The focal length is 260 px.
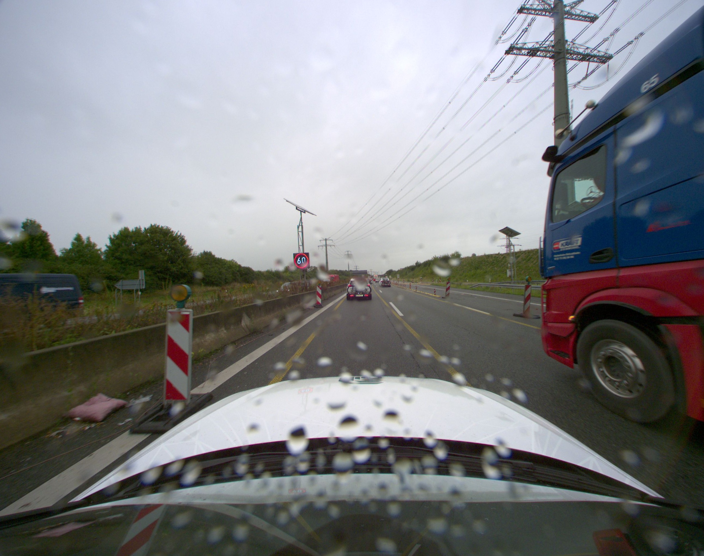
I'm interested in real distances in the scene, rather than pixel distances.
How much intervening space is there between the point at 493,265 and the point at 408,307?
51045mm

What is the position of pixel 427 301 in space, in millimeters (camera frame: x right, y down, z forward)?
(4437, 1550, 16681)

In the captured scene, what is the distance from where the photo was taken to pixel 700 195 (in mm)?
2136

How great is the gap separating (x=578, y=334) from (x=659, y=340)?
3.22 ft

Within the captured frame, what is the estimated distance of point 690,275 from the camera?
220 centimetres

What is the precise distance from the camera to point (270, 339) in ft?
22.3

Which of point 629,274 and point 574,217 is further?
point 574,217

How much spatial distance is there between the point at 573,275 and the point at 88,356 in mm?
6301

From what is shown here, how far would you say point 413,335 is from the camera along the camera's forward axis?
6.95 m

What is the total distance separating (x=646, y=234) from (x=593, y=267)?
2.29 ft

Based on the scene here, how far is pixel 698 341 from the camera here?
215 centimetres

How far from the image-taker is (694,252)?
219cm

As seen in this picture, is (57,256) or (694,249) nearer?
(694,249)

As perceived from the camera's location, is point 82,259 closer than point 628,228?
No

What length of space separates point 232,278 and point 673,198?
2582 inches

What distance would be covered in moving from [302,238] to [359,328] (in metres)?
12.8

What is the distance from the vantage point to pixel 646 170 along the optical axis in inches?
98.4

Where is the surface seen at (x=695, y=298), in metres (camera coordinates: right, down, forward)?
(2.81, 0.18, 2.18)

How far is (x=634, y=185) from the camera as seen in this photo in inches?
103

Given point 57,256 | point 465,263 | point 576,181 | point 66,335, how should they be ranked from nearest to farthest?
point 576,181 < point 66,335 < point 57,256 < point 465,263

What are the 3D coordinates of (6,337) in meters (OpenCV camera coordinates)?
(-4.31, 0.74, 3.24)

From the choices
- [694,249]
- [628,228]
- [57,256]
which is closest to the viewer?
[694,249]

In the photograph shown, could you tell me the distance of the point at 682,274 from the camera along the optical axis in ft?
7.41
